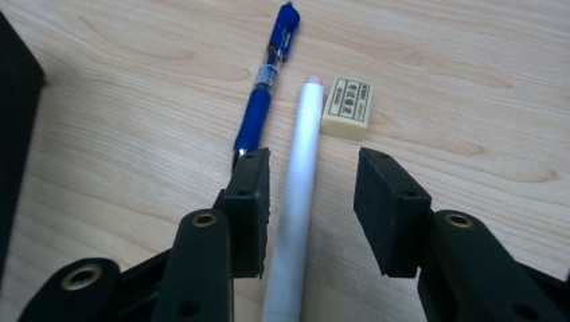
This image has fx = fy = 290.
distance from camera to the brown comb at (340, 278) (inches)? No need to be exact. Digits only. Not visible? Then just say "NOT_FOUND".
NOT_FOUND
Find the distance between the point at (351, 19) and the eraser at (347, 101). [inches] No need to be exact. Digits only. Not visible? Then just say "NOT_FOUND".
4
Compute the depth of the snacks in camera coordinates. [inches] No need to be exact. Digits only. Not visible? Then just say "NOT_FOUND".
NOT_FOUND
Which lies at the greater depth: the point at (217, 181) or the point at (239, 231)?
point at (217, 181)
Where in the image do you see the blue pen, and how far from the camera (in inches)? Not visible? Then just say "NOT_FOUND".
(266, 81), 6 inches
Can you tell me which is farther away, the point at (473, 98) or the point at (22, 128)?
point at (473, 98)
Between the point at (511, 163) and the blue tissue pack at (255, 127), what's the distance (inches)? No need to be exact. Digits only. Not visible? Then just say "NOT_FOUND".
NOT_FOUND
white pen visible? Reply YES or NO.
YES
